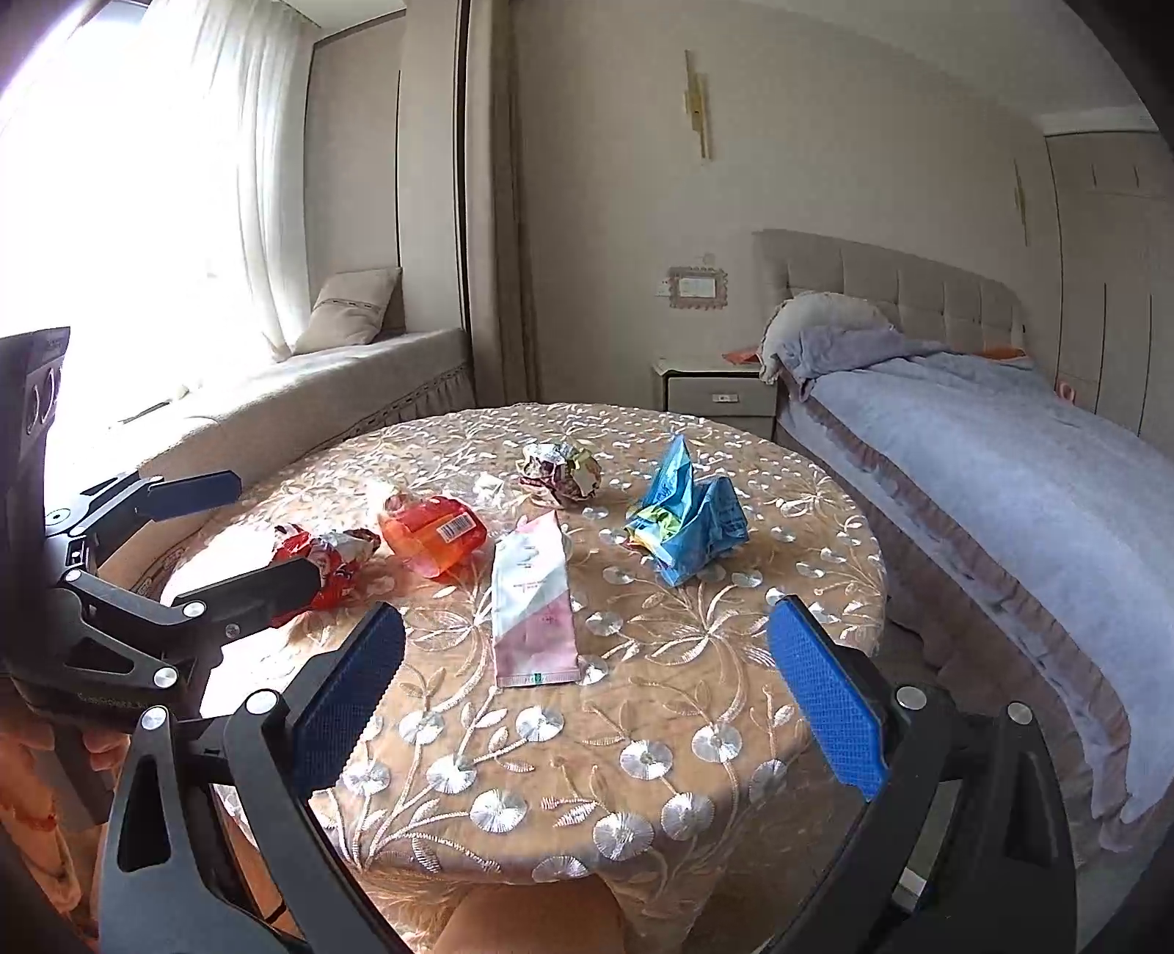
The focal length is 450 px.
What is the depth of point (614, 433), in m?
0.64
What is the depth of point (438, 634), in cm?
27.1
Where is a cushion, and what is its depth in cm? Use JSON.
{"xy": [353, 308], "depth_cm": 137.6}
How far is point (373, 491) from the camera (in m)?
0.37
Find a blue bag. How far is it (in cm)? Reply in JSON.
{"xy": [685, 517], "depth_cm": 29.7}
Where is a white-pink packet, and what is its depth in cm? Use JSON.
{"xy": [533, 598], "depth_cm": 25.9}
